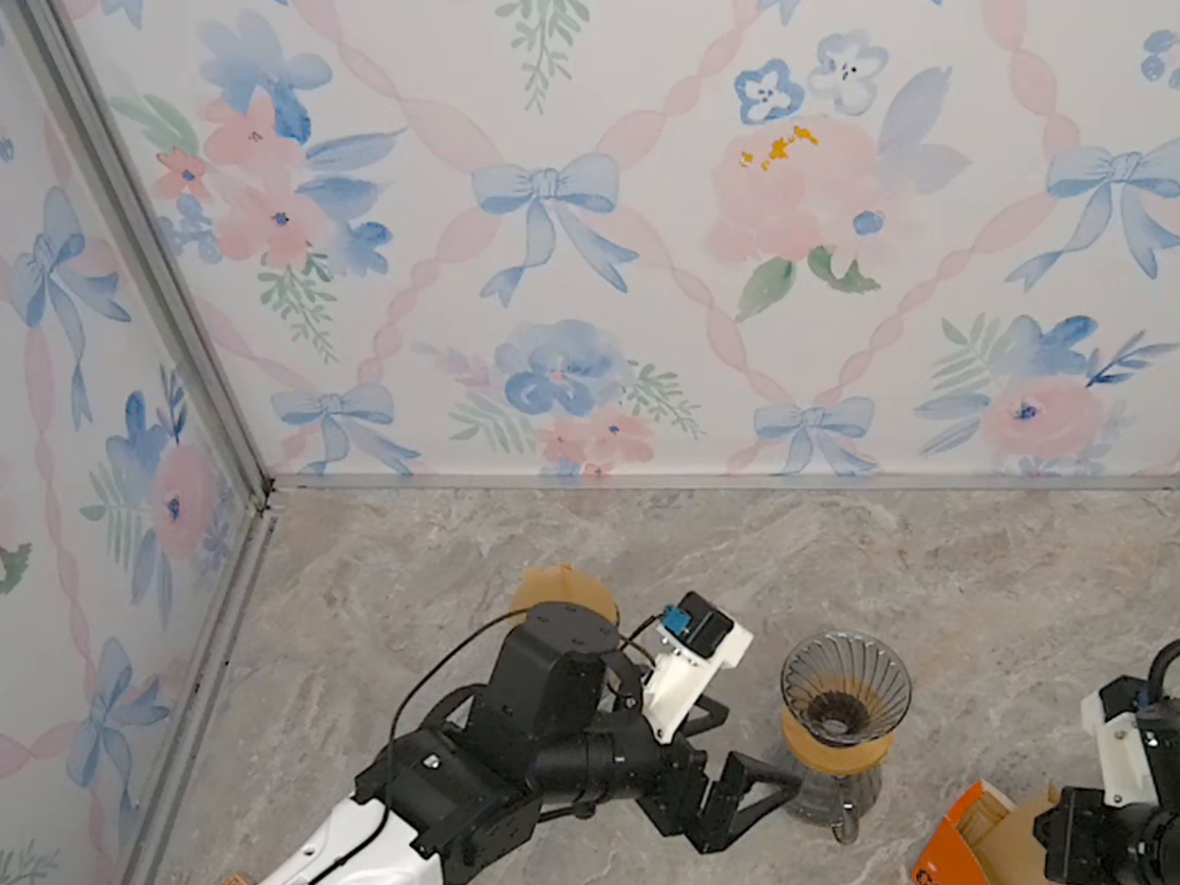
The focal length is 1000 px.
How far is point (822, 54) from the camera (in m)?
0.91
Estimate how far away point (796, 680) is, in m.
0.87
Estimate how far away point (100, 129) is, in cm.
90.9
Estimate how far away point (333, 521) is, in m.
1.21
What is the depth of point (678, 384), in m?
1.19
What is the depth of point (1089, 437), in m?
1.25
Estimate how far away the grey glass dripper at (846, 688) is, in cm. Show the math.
Actual size ≈ 10.7 cm
Endpoints: (846, 629), (846, 746)
Size in pixels = 746 - 629 = 117 px
Depth = focal length × actual size / size in pixels = 1000 × 10.7 / 117 = 91.5 cm
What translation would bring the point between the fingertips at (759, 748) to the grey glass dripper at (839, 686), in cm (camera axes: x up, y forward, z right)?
2.7, 17.9, 8.7
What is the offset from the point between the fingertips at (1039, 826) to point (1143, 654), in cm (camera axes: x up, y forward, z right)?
11.3, 30.9, 22.4
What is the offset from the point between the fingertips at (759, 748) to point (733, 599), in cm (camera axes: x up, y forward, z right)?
10.3, 40.9, 0.4
